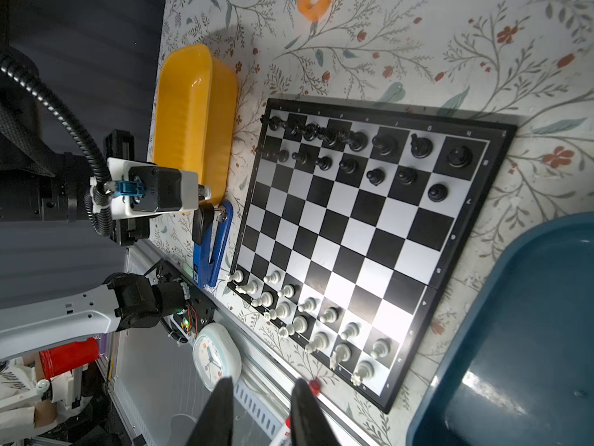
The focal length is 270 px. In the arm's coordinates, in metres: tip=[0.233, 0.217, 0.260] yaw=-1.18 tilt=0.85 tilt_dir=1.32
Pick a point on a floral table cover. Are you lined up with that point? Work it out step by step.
Floral table cover: pixel (559, 66)
Where the gripper would land if it went straight down: (421, 292)
Offset right in the picture ≈ 0.094 m
Offset up in the picture ≈ 0.174 m
Picture right, in the arm's axes = (cos(yaw), sin(yaw)) = (cos(-1.18), sin(-1.18)) = (0.381, -0.925)
Picture up, in the arm's axes = (-sin(yaw), cos(yaw)) = (0.925, 0.381)
Move = offset right * picture right + offset up * picture up = 0.094 * (0.381, -0.925) + 0.174 * (0.925, 0.381) = (0.197, -0.021) m
Goal = tip + move = (0.233, 0.217) + (0.197, -0.021) = (0.430, 0.196) m
Distance to move = sqrt(0.197^2 + (-0.021)^2) = 0.198 m
Lined up (within 0.02 m)? 0.198 >= 0.02, so no
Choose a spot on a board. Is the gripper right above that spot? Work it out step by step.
Board: pixel (364, 244)
Where the gripper would land if it went straight down: (421, 292)
Offset right in the picture ≈ -0.056 m
Offset up in the picture ≈ 0.043 m
Picture right, in the arm's axes = (cos(yaw), sin(yaw)) = (cos(-1.18), sin(-1.18)) = (0.381, -0.925)
Picture up, in the arm's axes = (-sin(yaw), cos(yaw)) = (0.925, 0.381)
Move = offset right * picture right + offset up * picture up = -0.056 * (0.381, -0.925) + 0.043 * (0.925, 0.381) = (0.018, 0.068) m
Goal = tip + move = (0.233, 0.217) + (0.018, 0.068) = (0.251, 0.285) m
Distance to move = sqrt(0.018^2 + 0.068^2) = 0.070 m
Lined up (within 0.02 m)? 0.070 >= 0.02, so no
